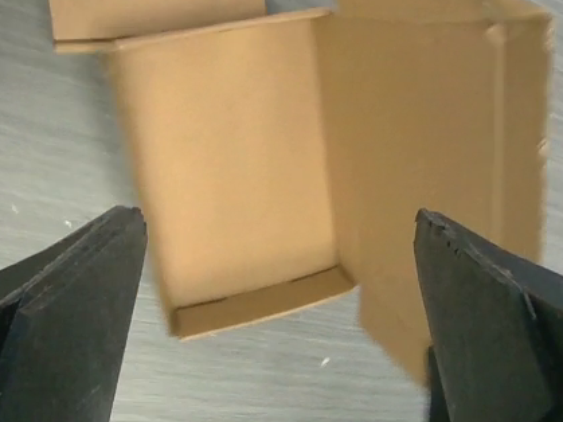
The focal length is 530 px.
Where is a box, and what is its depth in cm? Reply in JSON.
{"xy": [293, 137], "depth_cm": 38.4}
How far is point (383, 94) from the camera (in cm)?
29.9
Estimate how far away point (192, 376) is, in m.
0.421
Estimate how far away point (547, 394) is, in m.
0.074
